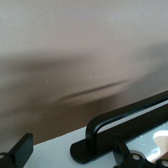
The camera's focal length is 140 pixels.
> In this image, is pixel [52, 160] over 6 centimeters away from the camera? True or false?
true
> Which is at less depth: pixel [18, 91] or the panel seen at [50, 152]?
Should be the panel seen at [50, 152].
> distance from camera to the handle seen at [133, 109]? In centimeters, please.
Maybe 16.9 centimeters.
